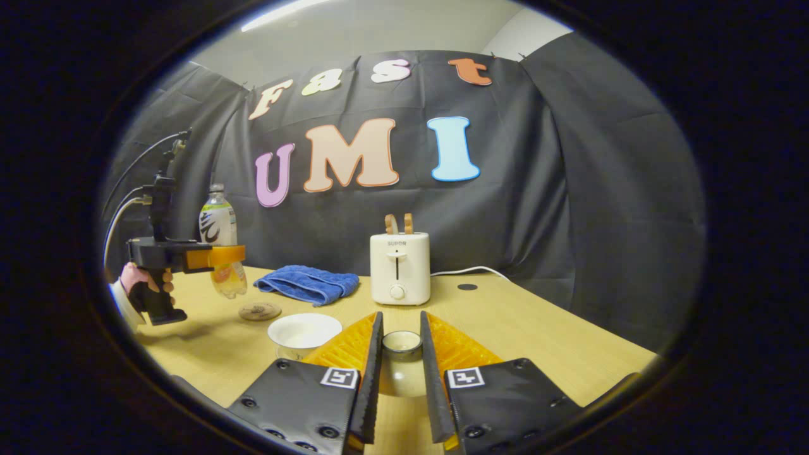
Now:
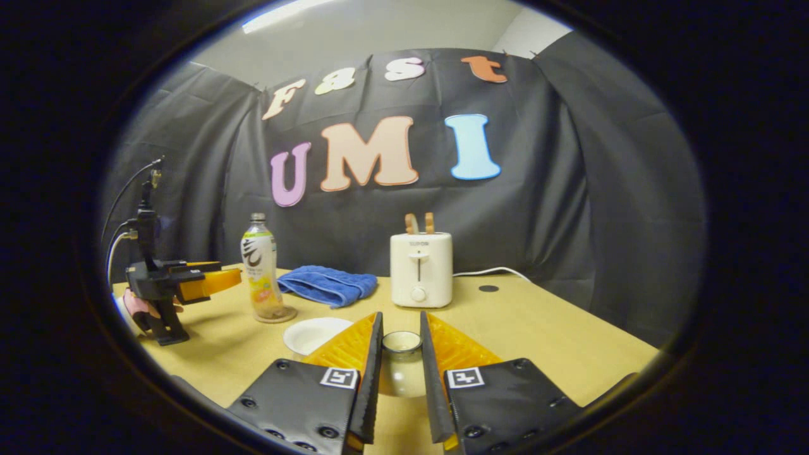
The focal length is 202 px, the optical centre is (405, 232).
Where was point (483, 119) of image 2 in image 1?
[464, 121]
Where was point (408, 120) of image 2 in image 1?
[391, 122]
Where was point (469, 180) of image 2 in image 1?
[449, 181]
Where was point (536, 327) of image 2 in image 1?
[512, 324]
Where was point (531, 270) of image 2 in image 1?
[510, 269]
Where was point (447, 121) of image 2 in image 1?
[429, 123]
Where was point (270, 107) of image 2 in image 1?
[257, 107]
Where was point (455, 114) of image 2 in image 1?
[437, 116]
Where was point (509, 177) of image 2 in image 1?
[488, 179]
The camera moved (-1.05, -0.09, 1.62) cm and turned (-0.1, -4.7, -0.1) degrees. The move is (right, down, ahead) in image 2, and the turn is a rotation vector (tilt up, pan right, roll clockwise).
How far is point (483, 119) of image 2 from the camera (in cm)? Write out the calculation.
Match in image 1: (464, 121)
Lens distortion: too large to triangulate
Depth by eye ≈ 66.5 cm
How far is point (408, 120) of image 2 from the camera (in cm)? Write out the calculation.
Match in image 1: (391, 122)
Lens distortion: too large to triangulate
Depth by eye ≈ 72.0 cm
